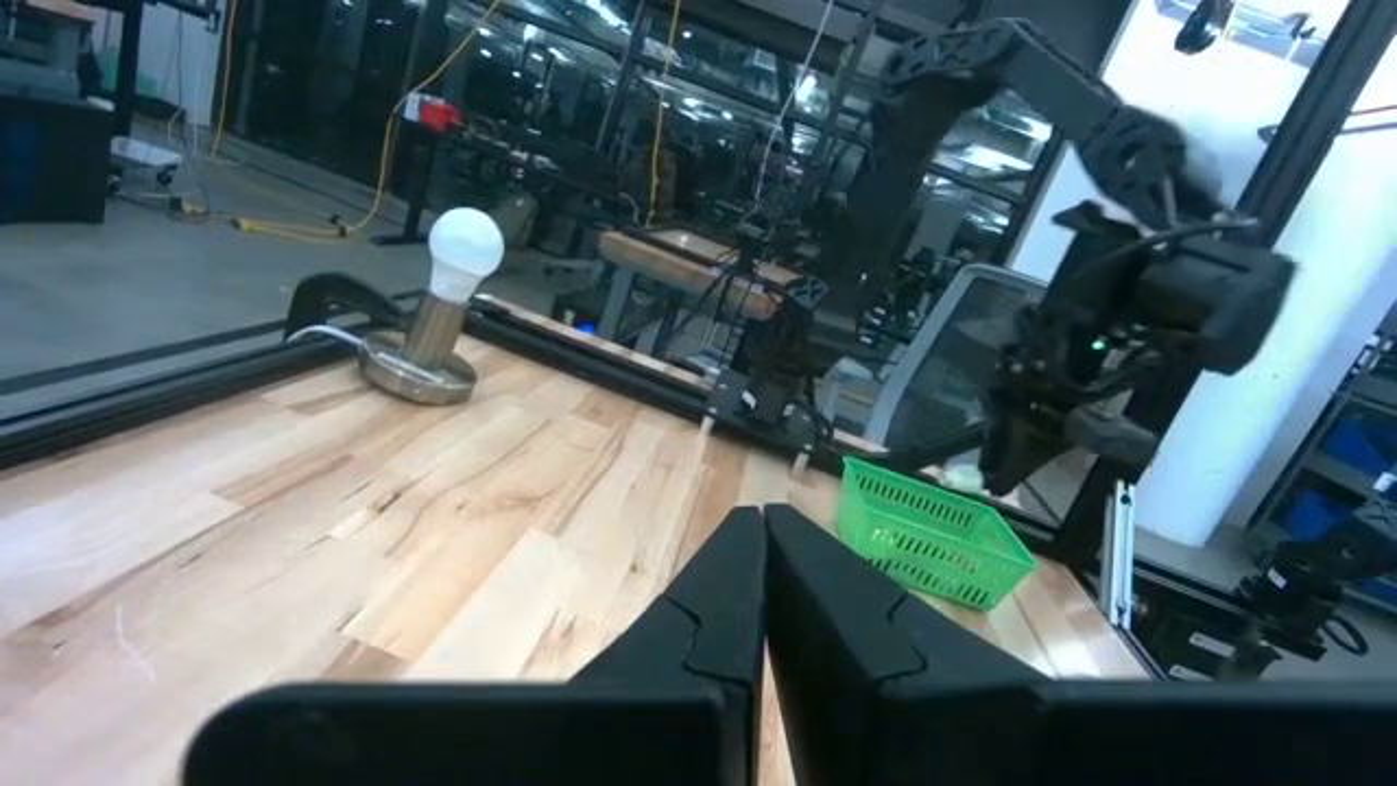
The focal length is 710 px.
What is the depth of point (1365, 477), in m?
3.11
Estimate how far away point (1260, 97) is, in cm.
323.7
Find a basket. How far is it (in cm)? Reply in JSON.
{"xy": [933, 538], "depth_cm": 56.6}
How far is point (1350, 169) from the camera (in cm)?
298.4
